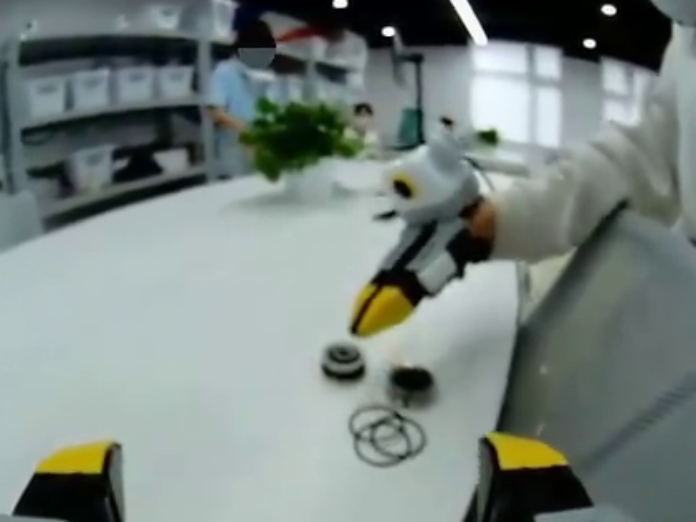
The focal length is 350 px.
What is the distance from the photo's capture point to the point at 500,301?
463 millimetres

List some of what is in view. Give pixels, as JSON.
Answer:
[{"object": "rings", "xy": [386, 436]}]

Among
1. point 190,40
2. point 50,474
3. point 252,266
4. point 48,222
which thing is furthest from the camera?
point 190,40

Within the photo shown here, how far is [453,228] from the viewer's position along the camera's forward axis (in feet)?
0.970

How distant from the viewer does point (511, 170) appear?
2.886m

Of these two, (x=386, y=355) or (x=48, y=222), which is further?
(x=48, y=222)

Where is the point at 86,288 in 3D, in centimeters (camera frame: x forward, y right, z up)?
(46.4, -42.7, -4.0)

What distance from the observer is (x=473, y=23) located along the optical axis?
367.1cm

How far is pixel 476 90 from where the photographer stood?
4487mm

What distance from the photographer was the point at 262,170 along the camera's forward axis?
944 millimetres

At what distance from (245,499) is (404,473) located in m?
0.113

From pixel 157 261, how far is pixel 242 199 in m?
0.518

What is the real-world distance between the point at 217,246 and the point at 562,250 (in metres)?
0.574

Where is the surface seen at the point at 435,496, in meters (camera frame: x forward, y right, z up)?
(0.198, 0.067, -0.158)

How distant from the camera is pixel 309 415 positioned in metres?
0.269

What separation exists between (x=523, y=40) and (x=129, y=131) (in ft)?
16.708

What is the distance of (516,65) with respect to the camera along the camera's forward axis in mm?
4107

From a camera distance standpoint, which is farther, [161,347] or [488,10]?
[488,10]
